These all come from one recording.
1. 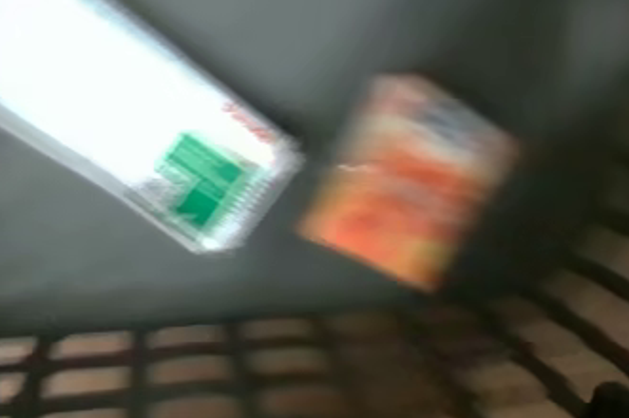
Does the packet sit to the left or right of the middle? Right
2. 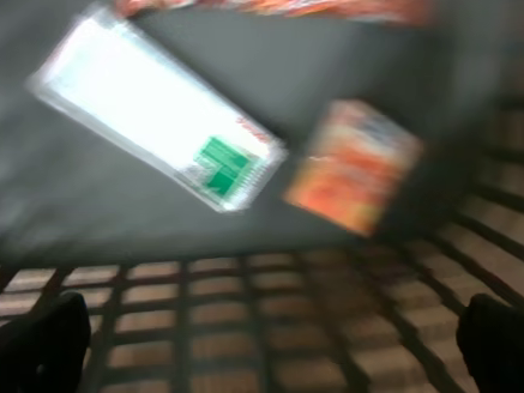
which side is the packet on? Right
